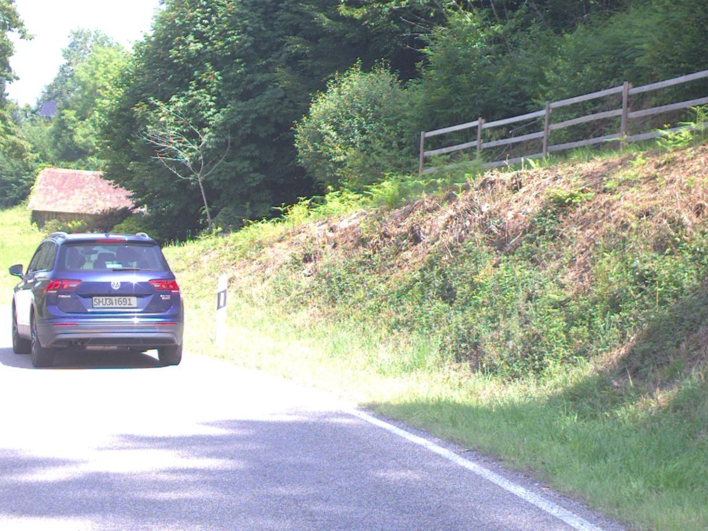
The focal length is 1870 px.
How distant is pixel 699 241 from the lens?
20391 millimetres

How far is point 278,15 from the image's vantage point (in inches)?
2109

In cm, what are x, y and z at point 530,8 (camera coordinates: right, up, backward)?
(463, 671, -4917)

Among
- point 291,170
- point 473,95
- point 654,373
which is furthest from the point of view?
point 291,170

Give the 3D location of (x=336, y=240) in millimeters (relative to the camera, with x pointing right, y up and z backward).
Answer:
(-316, 459, -34356)

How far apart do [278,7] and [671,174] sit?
104 feet

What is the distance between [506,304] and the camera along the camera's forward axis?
24.2 metres

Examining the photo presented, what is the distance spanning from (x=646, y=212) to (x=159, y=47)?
117 ft

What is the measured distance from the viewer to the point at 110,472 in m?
12.5

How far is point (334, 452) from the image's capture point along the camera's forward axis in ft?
44.9

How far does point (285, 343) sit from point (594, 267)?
16.6 ft

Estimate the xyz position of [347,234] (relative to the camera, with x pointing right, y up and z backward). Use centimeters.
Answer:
(-11, 56, -3430)

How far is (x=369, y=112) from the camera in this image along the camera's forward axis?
142 feet

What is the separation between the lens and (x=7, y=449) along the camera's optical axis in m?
14.0

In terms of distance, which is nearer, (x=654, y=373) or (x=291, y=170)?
(x=654, y=373)

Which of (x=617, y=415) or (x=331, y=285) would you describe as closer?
(x=617, y=415)

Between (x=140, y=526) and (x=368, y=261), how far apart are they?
22.0 m

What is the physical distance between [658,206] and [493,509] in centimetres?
1220

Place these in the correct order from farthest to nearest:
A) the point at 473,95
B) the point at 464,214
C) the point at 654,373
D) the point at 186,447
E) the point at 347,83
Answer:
the point at 347,83 > the point at 473,95 > the point at 464,214 > the point at 654,373 > the point at 186,447

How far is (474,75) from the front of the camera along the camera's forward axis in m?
40.9

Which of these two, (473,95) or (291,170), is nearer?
(473,95)

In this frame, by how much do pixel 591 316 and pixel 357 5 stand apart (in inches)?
1023

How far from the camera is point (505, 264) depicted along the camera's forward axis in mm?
25407
